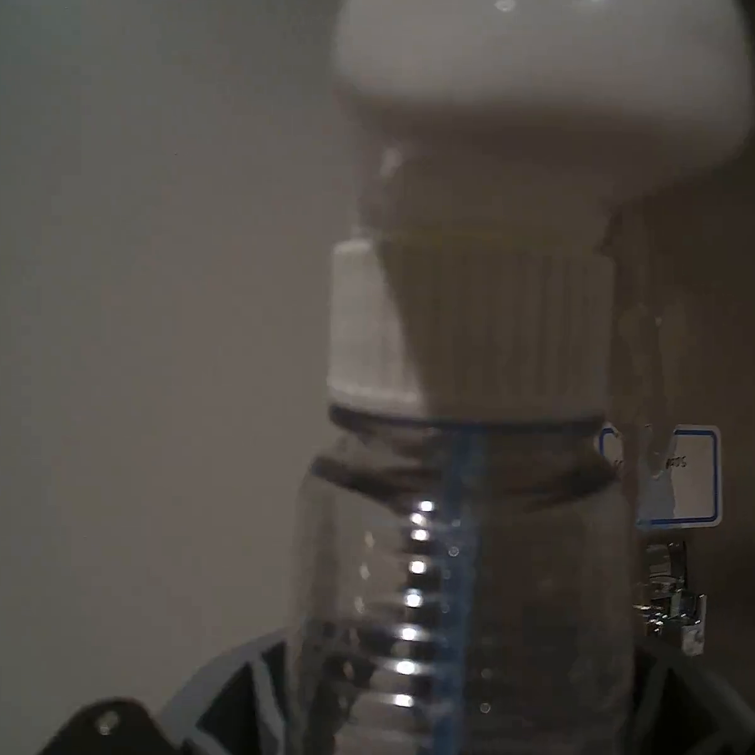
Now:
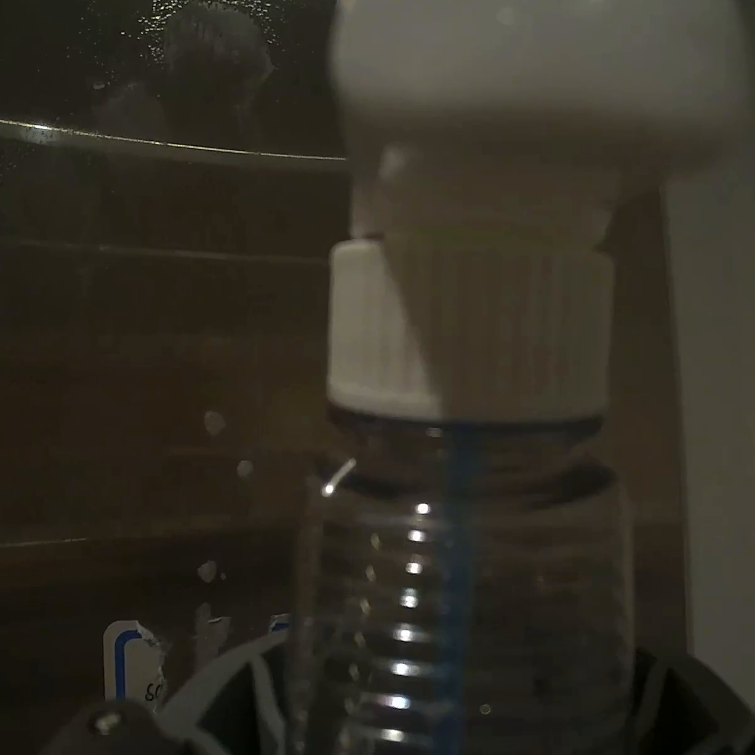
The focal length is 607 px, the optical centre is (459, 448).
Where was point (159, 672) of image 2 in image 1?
[620, 453]
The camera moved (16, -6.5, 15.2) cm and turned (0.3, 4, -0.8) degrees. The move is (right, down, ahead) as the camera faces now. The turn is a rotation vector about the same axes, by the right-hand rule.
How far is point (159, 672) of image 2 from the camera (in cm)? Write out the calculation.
In image 1: (620, 453)
Lens distortion: too large to triangulate
Estimated depth ≈ 18.5 cm
